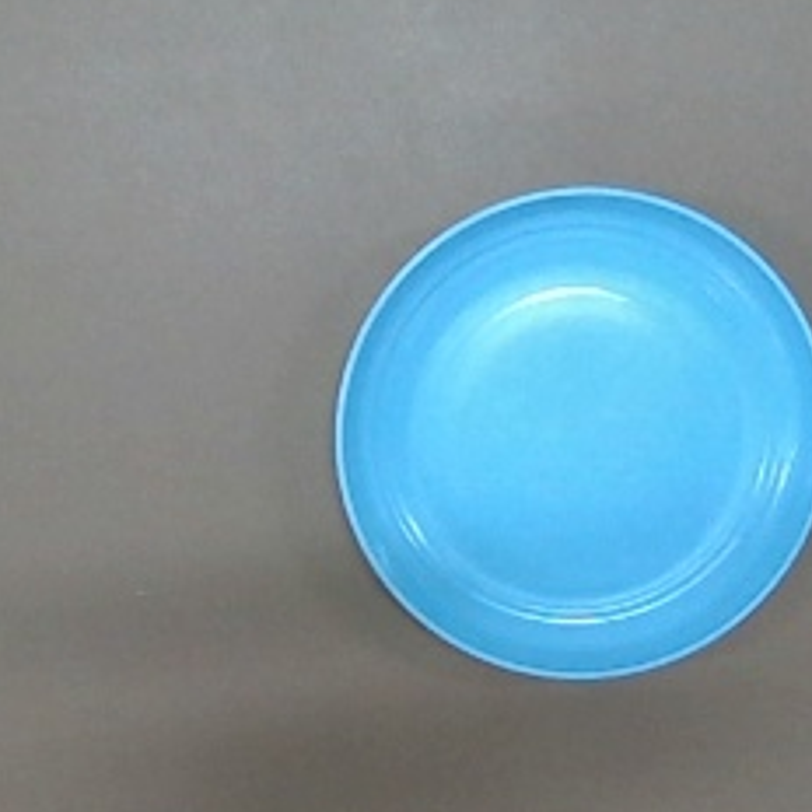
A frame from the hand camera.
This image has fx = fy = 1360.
object width the blue plate (centimeters)	19.8
